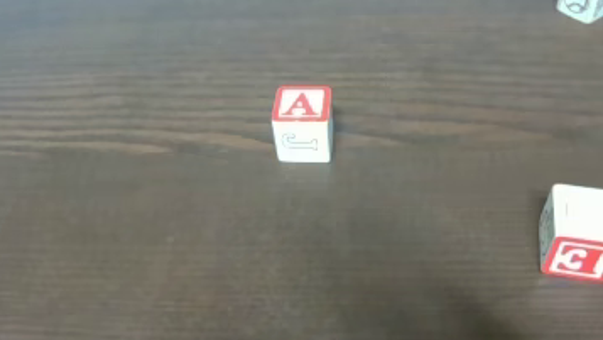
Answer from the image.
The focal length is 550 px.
Query: Is it the case that the spot at (336, 36) is closer to the camera than the spot at (311, 126)?
Result: no
Query: Looking at this photo, would you say the spot at (544, 134) is nearer to the camera than the spot at (304, 63)?
Result: yes
Query: Which one's further back, the spot at (418, 339) or the spot at (5, 93)?
Result: The spot at (5, 93) lies farther out.
Query: What's the camera depth reading for the spot at (129, 303)? Give it in mm.
Result: 258 millimetres from the camera.
Query: Quick check: how far is the spot at (418, 339) from the spot at (129, 303)? Give it in mm.
Result: About 133 millimetres.
